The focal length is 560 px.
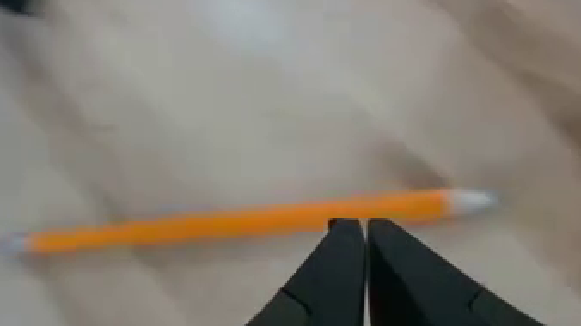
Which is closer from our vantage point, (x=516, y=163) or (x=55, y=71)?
(x=516, y=163)

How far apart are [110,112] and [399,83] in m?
0.105

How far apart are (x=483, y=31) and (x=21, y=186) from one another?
0.180m

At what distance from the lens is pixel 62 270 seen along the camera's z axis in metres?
0.210

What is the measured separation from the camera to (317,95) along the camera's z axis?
159 mm

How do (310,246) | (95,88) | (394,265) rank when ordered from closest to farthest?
1. (394,265)
2. (310,246)
3. (95,88)

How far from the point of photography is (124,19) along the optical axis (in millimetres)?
196

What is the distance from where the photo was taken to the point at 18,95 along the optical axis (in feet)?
0.735

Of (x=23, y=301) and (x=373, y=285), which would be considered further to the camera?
(x=23, y=301)

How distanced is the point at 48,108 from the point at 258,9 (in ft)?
0.318

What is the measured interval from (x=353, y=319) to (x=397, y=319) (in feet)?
0.050

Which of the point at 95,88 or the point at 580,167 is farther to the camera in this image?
the point at 95,88

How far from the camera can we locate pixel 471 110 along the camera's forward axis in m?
0.137

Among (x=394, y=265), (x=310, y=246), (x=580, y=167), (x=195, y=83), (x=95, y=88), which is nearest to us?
(x=394, y=265)

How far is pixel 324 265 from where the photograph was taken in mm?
83

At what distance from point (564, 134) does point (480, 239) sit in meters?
0.032

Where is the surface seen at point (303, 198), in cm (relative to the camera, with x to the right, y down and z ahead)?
(0.4, 1.0, 16.1)

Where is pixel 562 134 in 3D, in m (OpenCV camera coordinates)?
(0.064, -0.007, 0.127)

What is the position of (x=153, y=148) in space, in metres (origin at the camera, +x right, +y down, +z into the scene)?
(-0.045, -0.005, 0.189)

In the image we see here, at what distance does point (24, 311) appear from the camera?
0.221m

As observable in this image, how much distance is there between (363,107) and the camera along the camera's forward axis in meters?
0.152

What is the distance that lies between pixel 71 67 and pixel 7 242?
0.247 feet

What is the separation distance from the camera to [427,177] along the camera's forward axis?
0.143 meters
